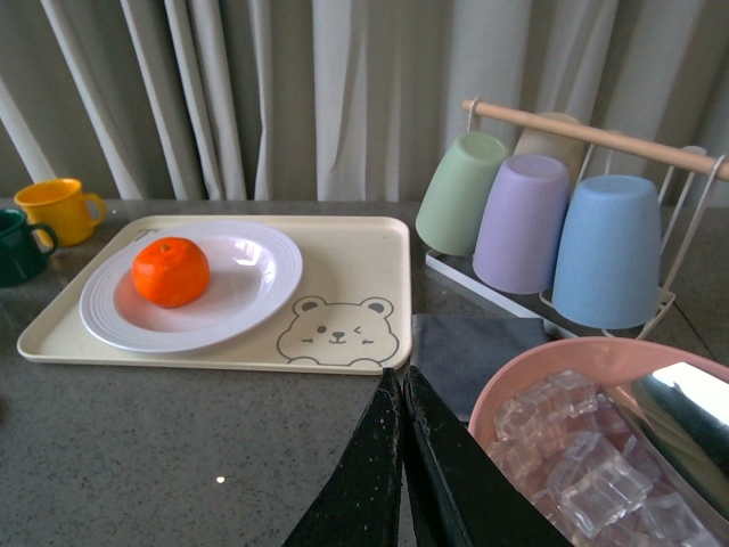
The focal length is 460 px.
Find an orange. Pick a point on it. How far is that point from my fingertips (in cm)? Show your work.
Where the fingertips would meet: at (400, 380), depth ≈ 10.0 cm
Orange: at (171, 270), depth ≈ 44.5 cm
Ahead = object depth - fingertip depth = 44.5 - 10.0 = 34.5 cm
Right of the fingertips ≈ -19.8 cm
Down from the fingertips ≈ -3.1 cm
Straight-line distance = sqrt(ahead^2 + right^2 + down^2) = sqrt(34.5^2 + (-19.8)^2 + (-3.1)^2) = 39.9 cm
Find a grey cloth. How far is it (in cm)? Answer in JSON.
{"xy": [459, 350], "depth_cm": 39.8}
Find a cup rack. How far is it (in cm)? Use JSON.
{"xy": [689, 160], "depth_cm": 34.0}
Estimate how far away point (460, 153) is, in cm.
40.2
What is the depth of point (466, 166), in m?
0.400
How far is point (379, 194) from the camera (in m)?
0.675
